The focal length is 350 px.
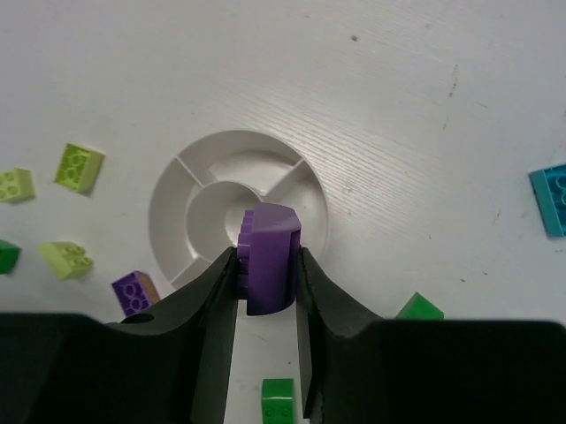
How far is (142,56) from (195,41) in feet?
0.208

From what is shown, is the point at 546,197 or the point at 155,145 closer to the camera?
the point at 546,197

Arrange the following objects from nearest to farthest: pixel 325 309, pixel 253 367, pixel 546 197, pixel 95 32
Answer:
pixel 325 309 < pixel 546 197 < pixel 253 367 < pixel 95 32

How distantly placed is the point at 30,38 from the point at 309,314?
0.501 metres

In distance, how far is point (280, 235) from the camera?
0.430 feet

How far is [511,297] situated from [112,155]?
0.441m

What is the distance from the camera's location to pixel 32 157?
0.402m

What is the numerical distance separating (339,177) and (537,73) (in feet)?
0.698

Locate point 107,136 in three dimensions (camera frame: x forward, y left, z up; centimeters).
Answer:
(38.9, 19.9, 9.1)

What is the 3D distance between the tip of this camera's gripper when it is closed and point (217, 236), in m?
0.168

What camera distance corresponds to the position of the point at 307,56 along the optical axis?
1.181 feet

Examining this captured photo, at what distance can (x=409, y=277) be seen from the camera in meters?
0.342

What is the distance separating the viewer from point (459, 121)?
0.339 metres

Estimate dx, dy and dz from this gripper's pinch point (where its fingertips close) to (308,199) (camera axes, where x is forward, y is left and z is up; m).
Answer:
(0.189, -0.031, 0.034)

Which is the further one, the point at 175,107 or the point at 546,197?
the point at 175,107

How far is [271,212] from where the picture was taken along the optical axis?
15.5 cm

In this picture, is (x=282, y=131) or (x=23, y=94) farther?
(x=23, y=94)

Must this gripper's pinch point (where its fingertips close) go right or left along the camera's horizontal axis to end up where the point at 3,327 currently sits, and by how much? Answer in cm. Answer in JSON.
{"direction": "left", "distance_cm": 2.1}

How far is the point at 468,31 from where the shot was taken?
0.339m

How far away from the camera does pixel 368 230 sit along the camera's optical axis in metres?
0.349

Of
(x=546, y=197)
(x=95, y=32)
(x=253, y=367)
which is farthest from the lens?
(x=95, y=32)

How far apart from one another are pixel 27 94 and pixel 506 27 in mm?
525

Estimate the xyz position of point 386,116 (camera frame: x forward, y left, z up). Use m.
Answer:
(0.348, -0.104, 0.102)

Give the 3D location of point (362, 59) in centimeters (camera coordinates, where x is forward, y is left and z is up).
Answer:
(35.2, -8.1, 16.1)

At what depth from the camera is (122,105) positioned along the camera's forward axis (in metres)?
0.387

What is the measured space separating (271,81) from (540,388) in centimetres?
37.2

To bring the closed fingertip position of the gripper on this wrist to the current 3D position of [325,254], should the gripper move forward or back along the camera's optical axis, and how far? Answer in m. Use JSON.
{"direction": "forward", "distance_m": 0.201}
